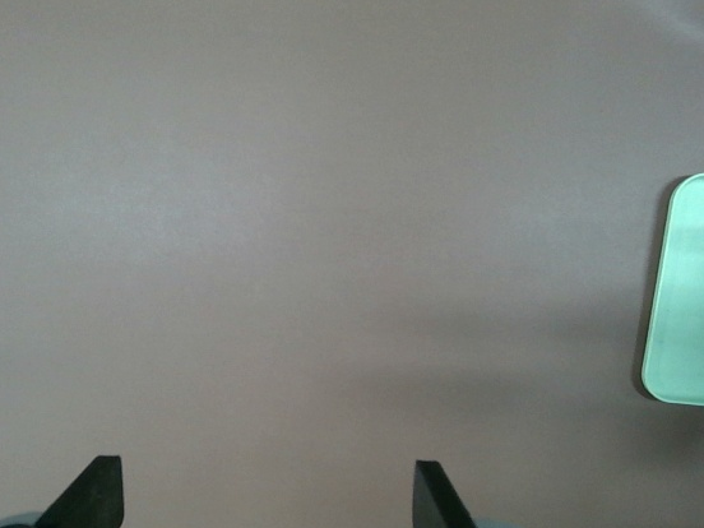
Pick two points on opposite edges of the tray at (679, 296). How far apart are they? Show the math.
True size ≈ 24.7 cm
Edges: (671, 191), (671, 403)
Size in pixels = 403 - 191 = 212 px
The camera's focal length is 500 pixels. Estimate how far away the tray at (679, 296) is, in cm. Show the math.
Depth = focal length * true size / size in pixels = 500 * 24.7 / 212 = 58.3 cm
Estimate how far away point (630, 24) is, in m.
0.55
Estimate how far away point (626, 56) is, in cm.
55.6
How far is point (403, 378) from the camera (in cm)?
59.4
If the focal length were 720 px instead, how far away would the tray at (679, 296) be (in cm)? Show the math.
Depth = focal length * true size / size in pixels = 720 * 24.7 / 212 = 83.9 cm
